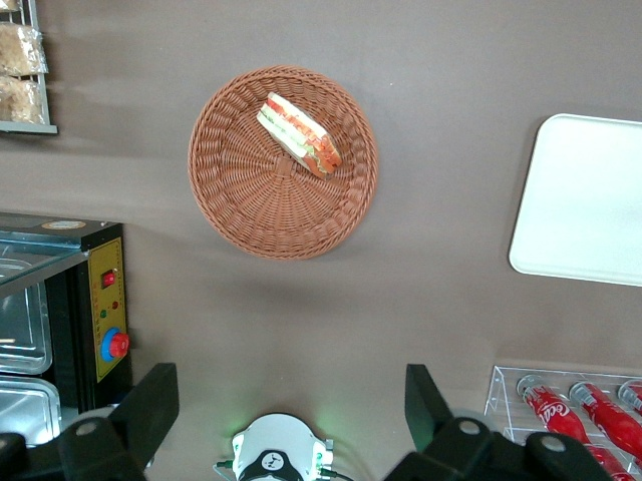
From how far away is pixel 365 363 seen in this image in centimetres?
73.4

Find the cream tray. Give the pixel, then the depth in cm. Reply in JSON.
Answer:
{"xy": [588, 199], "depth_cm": 64.0}

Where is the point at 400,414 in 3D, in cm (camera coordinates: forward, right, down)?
(75.8, 15.1, 33.0)

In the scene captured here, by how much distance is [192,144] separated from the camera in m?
0.592

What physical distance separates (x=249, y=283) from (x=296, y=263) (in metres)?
0.095

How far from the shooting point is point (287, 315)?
0.715m

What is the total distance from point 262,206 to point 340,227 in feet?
0.451

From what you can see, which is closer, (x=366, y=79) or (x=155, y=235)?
(x=366, y=79)

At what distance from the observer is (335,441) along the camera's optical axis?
2.559 feet

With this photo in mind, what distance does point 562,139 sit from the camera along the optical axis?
61.7cm

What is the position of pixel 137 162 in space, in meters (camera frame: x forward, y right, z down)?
(0.656, -0.315, -0.141)

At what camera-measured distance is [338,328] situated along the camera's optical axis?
718mm

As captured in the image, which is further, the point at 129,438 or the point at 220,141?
the point at 220,141

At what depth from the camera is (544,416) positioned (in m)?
0.654

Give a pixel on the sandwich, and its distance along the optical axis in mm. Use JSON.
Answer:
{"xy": [299, 134], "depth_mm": 522}

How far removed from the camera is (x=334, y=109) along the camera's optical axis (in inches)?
23.36

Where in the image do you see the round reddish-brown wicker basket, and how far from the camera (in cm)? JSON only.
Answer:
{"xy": [230, 195], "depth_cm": 65.0}

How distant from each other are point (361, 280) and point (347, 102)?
30.0 cm

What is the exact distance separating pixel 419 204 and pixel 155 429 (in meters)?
0.584
